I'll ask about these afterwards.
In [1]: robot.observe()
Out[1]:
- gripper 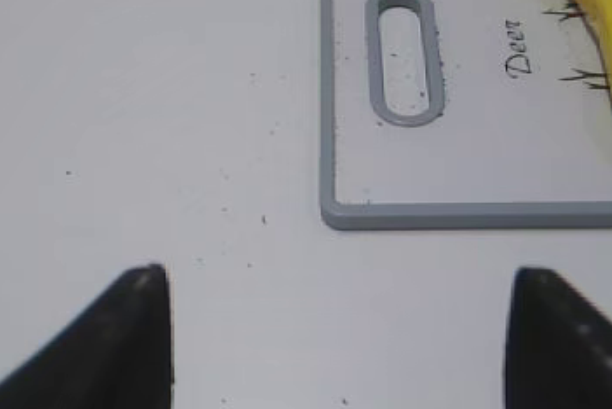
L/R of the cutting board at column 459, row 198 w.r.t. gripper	Right
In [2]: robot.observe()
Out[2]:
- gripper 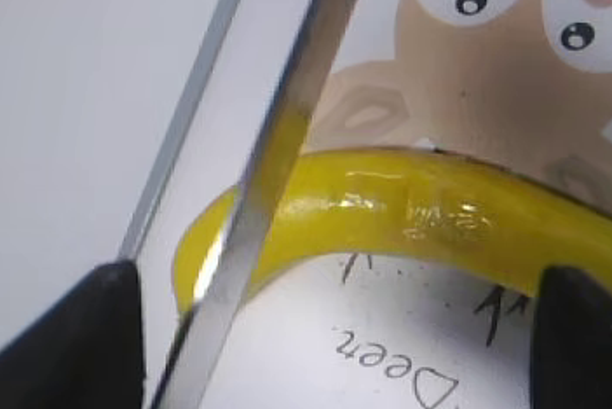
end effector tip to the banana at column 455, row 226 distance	6.2 in
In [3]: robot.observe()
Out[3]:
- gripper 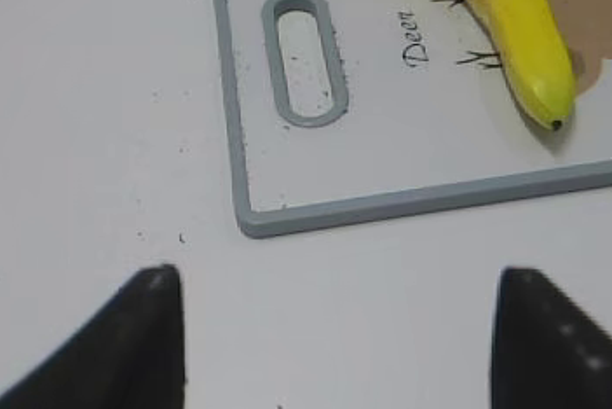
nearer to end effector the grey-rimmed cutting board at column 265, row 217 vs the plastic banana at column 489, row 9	The grey-rimmed cutting board
